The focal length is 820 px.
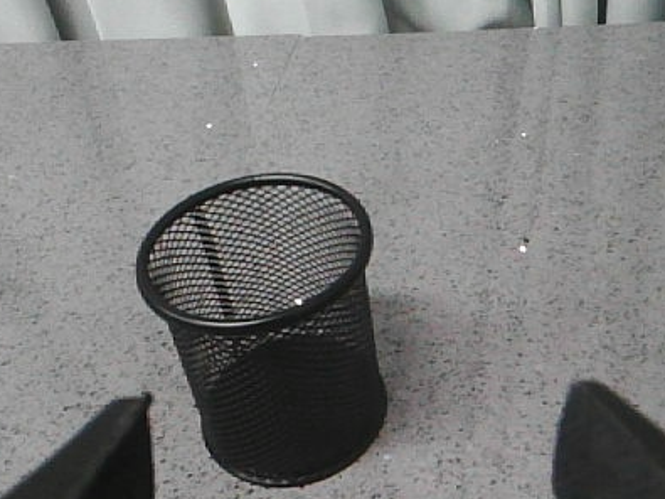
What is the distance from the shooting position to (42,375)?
0.408 m

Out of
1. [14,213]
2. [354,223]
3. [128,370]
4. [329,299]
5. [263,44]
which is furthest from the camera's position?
[263,44]

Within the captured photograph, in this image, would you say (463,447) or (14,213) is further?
(14,213)

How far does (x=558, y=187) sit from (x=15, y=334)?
0.999 feet

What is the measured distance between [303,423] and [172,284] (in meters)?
0.075

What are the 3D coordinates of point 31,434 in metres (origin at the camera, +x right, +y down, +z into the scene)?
(-0.135, 0.083, 0.380)

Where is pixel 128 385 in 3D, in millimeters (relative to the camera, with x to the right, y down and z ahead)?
(-96, 64, 395)

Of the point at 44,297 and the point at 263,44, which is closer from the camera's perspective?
the point at 44,297

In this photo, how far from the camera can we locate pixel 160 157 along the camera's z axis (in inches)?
21.64

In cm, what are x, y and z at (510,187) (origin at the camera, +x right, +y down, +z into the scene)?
(10.4, -3.6, 47.4)

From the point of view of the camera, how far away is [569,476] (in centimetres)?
10.8

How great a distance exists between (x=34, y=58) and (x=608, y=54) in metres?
0.463

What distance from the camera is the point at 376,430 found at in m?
0.352

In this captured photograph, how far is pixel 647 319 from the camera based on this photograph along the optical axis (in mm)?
381

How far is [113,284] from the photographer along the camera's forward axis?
45.5 cm

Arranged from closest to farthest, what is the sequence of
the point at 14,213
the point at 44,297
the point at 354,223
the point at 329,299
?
the point at 329,299, the point at 354,223, the point at 44,297, the point at 14,213

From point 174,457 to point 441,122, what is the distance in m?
0.285

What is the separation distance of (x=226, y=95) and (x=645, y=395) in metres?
0.375

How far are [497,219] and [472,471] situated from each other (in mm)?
163

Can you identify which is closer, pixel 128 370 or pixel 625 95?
pixel 128 370

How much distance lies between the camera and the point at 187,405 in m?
0.381

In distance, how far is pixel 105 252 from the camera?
1.573 ft

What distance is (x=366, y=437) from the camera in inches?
13.60
